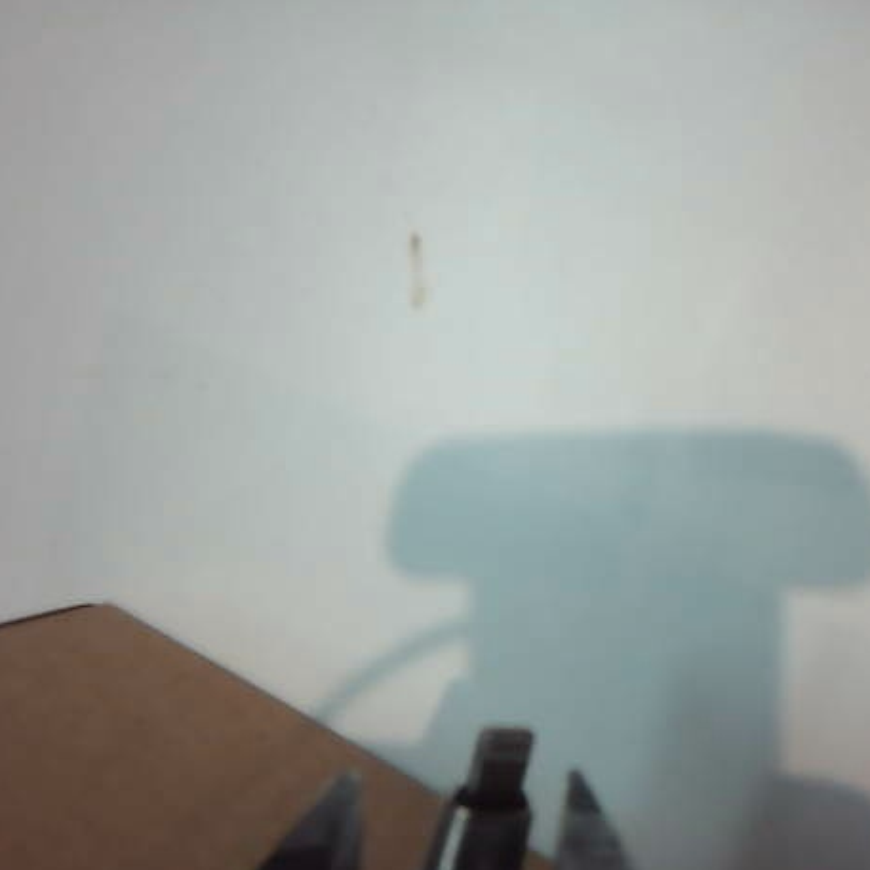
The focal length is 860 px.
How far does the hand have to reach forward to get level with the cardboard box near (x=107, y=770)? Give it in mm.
31 mm
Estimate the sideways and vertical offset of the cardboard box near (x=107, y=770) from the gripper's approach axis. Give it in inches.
left 2.4 in / down 1.2 in
